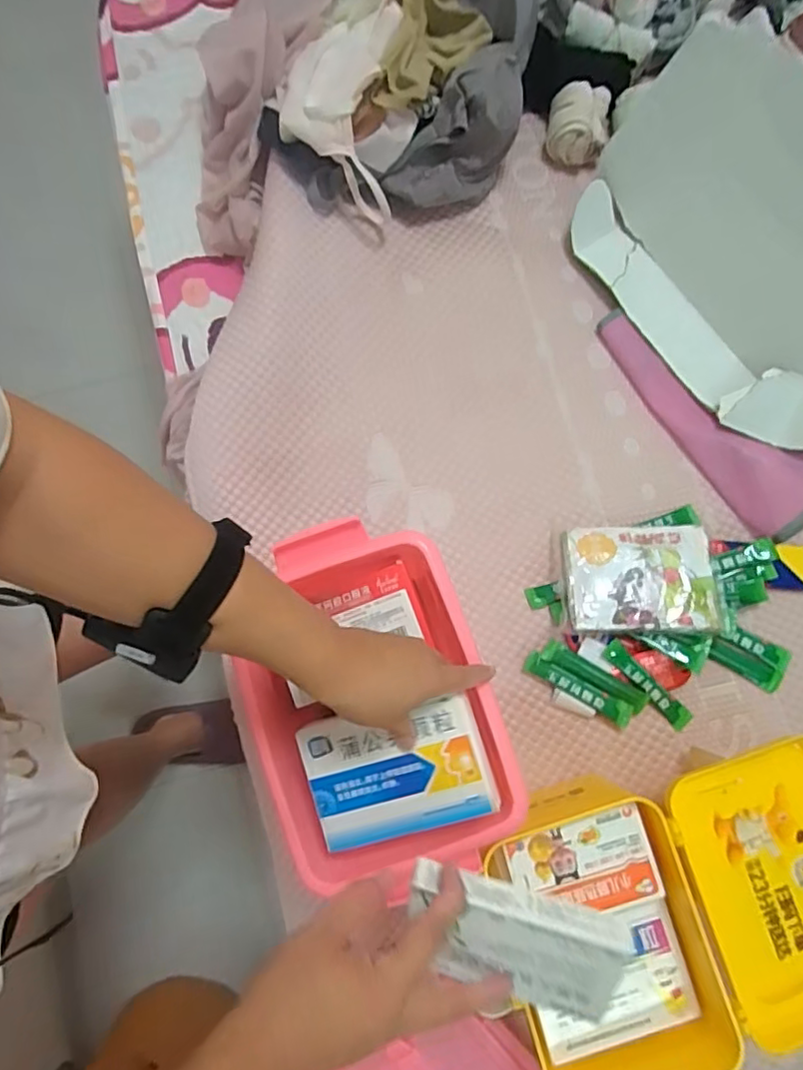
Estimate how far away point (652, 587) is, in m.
0.614
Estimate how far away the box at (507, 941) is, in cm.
37.4
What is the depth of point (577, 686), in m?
0.626
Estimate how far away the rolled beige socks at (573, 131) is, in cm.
73.5
